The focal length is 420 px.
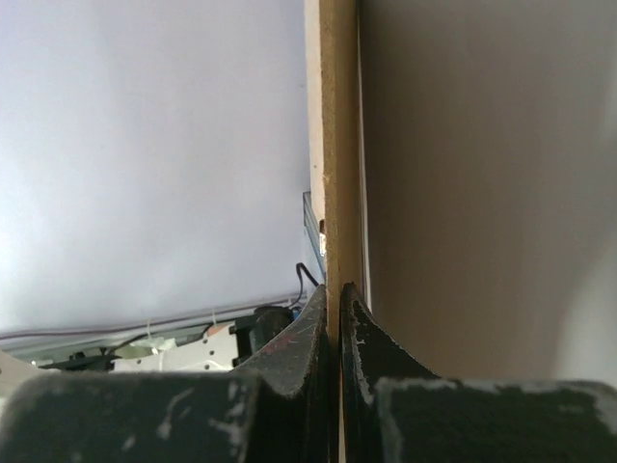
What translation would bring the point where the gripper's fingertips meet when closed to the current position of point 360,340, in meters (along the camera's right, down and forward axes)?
(0.001, 0.003, -0.058)

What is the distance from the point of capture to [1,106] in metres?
0.643

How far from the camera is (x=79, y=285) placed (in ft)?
2.789

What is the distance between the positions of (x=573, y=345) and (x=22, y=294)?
938 mm

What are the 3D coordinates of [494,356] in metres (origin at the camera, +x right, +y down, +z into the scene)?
(0.101, 0.068, 0.216)

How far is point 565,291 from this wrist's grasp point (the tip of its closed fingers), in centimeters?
8.9

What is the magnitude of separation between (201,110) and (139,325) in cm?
51.6

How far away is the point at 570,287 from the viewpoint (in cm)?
14.9

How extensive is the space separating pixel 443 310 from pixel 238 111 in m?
0.553

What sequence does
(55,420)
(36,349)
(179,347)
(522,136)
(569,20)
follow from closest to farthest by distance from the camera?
(55,420) → (569,20) → (522,136) → (179,347) → (36,349)

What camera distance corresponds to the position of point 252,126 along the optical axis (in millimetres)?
730

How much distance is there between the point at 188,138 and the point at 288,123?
170 mm

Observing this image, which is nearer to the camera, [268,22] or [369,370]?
[369,370]

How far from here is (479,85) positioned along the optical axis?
195 mm

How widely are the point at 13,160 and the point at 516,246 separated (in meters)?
0.760

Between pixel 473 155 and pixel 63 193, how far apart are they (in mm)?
726

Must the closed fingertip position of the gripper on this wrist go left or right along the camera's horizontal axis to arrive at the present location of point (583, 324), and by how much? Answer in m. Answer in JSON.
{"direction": "right", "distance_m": 0.091}

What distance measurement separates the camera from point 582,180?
0.134 metres

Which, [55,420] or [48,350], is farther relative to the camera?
[48,350]

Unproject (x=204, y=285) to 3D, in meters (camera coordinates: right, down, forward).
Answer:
(-0.220, 0.117, 0.921)

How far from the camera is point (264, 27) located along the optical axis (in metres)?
0.637

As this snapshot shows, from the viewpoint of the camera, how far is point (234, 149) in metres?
0.749

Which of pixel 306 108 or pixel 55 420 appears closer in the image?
pixel 55 420

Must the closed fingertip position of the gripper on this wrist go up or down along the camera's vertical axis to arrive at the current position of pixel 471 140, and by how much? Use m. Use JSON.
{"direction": "up", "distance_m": 0.069}

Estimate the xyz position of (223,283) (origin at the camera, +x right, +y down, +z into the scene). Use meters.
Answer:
(-0.183, 0.112, 0.928)

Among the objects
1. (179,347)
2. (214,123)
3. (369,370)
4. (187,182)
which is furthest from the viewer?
(187,182)

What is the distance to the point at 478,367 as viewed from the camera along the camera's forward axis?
23.2 cm
